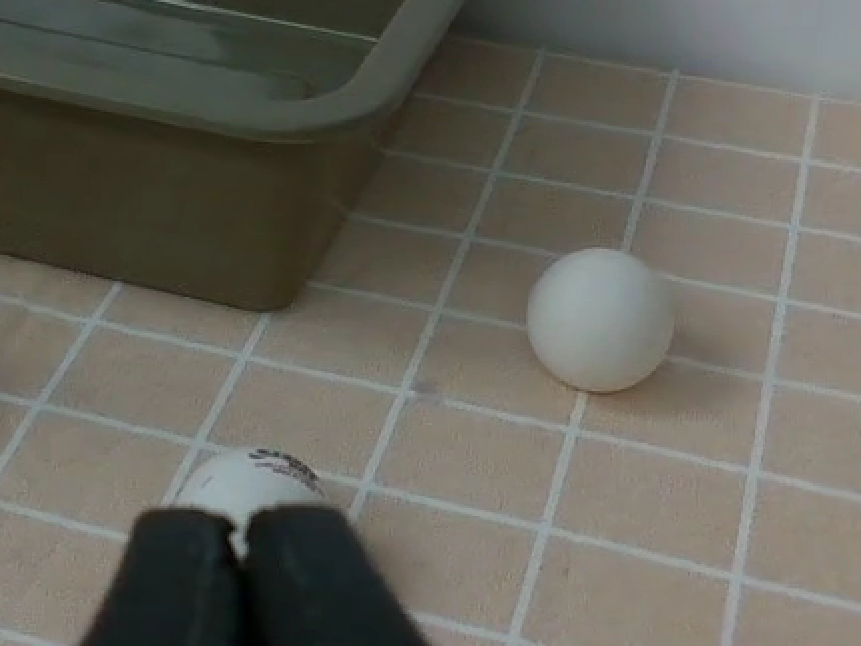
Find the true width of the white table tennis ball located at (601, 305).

Something like 4.0 cm.

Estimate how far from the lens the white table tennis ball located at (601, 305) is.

Roughly 49.9 cm.

